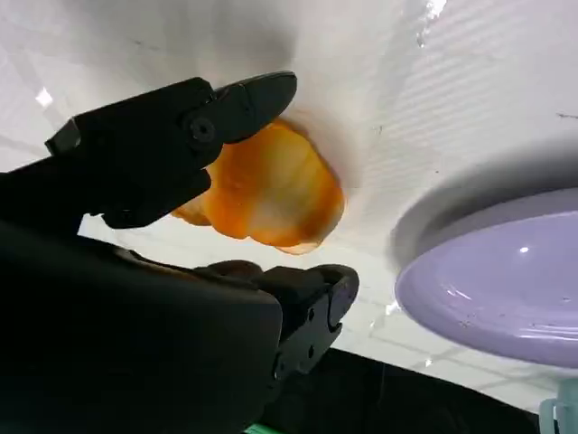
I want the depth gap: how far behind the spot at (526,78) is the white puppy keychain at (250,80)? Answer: I'd need a view that shows the white puppy keychain, and this one doesn't.
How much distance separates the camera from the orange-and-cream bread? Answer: 155mm
